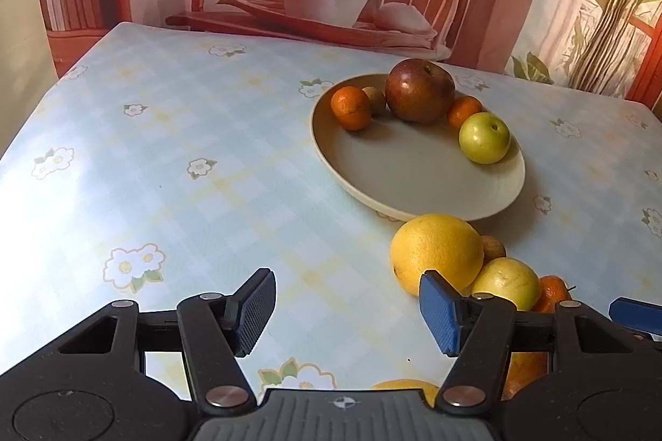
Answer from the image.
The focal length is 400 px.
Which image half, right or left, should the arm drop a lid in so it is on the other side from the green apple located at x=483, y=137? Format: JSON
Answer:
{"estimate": "left"}
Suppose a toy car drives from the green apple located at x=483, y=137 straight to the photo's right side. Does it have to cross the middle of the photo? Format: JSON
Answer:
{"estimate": "no"}
